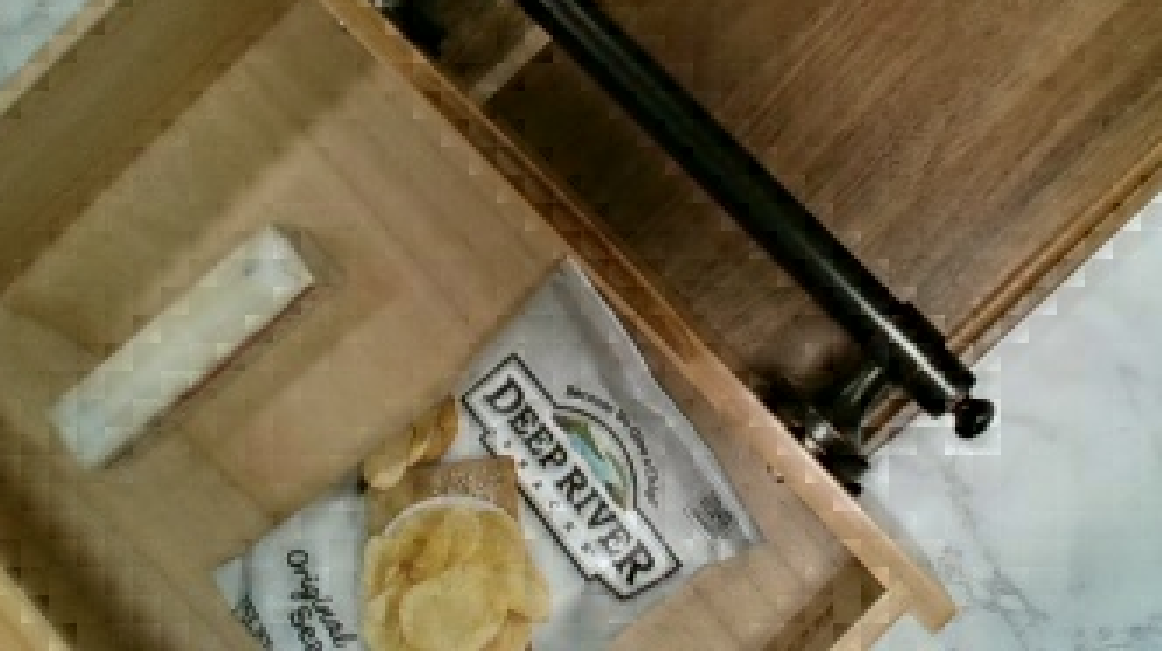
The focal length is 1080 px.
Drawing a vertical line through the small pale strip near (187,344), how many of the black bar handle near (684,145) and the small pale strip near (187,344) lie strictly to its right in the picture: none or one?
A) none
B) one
B) one
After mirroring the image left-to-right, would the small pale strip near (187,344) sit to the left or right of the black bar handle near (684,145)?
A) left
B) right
B) right
